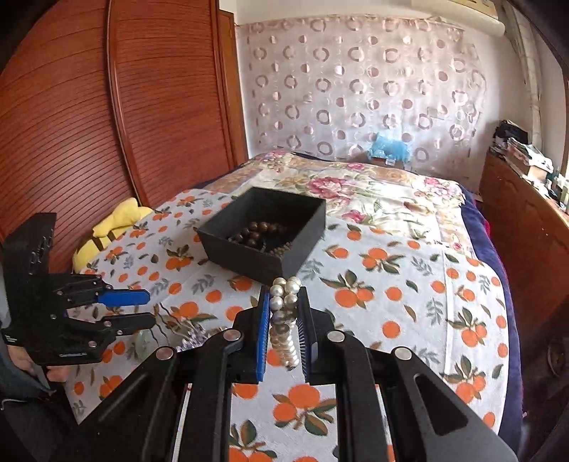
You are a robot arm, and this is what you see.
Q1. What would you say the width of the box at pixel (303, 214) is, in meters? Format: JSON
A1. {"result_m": 0.151}

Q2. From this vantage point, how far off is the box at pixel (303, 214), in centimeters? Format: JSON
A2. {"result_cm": 31.8}

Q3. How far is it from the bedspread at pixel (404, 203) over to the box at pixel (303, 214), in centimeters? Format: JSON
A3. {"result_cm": 84.8}

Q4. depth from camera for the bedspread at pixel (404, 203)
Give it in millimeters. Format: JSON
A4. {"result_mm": 941}

